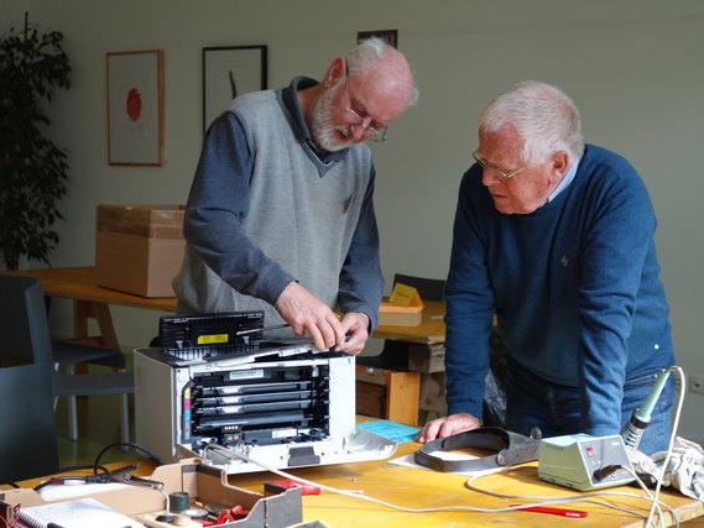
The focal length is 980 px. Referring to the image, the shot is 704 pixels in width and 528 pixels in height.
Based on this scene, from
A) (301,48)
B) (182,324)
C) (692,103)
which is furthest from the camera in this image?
(301,48)

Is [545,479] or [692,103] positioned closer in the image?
[545,479]

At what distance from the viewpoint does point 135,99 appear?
7.00m

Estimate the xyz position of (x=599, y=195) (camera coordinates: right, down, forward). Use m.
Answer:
(0.46, -0.13, 1.82)

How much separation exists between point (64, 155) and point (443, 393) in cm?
461

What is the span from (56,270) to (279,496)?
4107 millimetres

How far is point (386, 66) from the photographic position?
2.00 m

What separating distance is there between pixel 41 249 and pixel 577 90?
418 cm

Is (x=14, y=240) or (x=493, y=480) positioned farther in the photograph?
(x=14, y=240)

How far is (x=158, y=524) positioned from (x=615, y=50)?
4109 millimetres

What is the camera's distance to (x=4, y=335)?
3954 mm

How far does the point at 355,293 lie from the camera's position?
2135 millimetres

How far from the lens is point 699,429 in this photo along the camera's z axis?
4.71 m

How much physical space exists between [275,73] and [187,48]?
0.84 m

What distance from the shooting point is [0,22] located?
746 centimetres

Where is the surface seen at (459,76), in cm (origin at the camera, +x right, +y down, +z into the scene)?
(60, -104, 542)

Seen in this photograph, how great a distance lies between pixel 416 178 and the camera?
18.5ft

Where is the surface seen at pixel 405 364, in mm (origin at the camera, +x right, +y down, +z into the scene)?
(222, 418, 4094)

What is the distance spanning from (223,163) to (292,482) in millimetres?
737

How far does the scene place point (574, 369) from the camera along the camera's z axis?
1.92 metres

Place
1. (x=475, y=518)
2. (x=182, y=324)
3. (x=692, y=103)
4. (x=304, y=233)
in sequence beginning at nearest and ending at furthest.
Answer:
(x=475, y=518)
(x=182, y=324)
(x=304, y=233)
(x=692, y=103)

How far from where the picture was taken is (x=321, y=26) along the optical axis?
5957 mm

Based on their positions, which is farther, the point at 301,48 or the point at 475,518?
the point at 301,48
